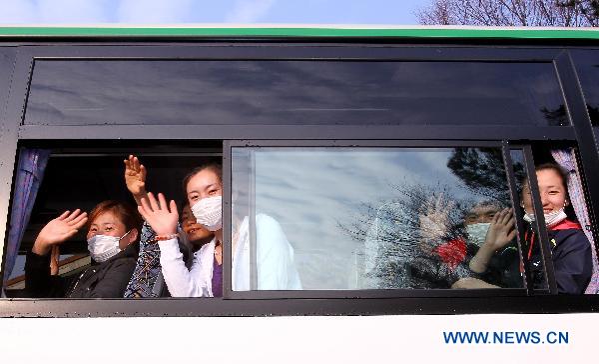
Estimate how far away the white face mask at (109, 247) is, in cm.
400.8
